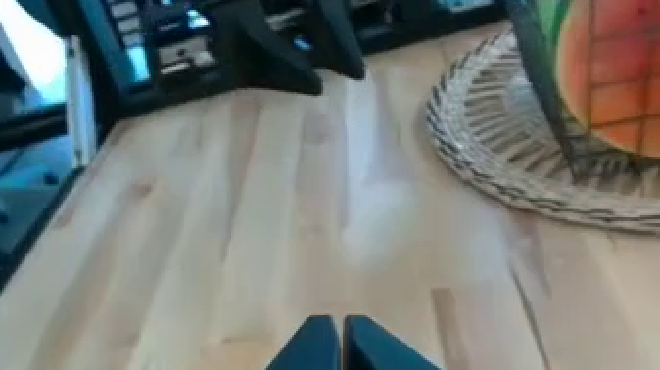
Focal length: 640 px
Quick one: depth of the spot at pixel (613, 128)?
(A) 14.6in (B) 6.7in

A

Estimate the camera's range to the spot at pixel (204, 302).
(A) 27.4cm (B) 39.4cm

B

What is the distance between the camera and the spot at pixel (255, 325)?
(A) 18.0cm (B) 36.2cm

B

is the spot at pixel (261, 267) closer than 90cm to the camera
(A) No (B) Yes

B

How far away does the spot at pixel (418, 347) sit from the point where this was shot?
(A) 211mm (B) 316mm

B

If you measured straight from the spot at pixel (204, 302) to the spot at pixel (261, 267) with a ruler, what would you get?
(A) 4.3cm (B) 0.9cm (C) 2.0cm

A

